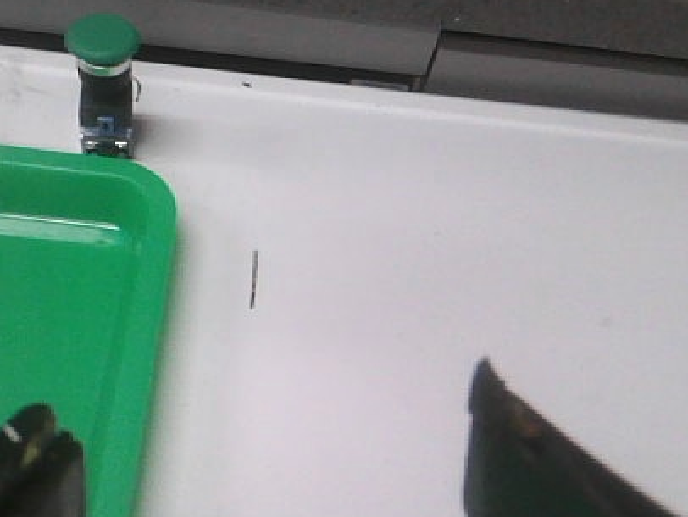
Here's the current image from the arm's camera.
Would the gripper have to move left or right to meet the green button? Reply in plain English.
Left.
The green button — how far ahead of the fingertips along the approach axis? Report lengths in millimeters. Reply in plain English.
346 millimetres.
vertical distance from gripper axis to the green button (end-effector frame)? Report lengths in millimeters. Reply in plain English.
Roughly 11 millimetres up.
